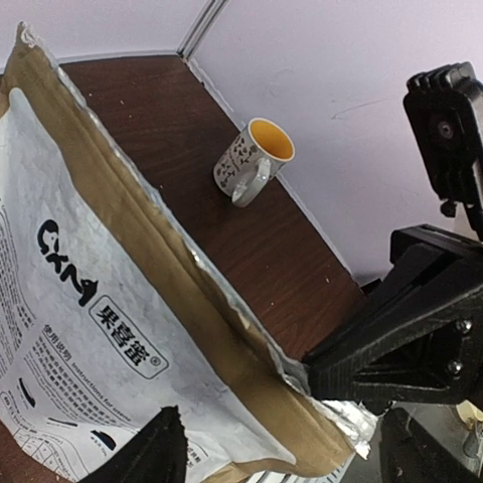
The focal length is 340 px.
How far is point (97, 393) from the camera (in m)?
0.13
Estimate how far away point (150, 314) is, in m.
0.13
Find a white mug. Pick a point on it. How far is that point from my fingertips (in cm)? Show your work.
Where the fingertips would meet: pixel (284, 427), depth: about 9.3 cm
White mug: pixel (238, 171), depth: about 51.2 cm
Forward = object depth - fingertip depth = 51.2 - 9.3 = 41.9 cm
Right of the fingertips: about -6.6 cm
Down from the fingertips: about -17.7 cm
Distance = sqrt(forward^2 + right^2 + down^2) = sqrt(41.9^2 + (-6.6)^2 + (-17.7)^2) = 46.0 cm
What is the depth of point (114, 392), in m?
0.13
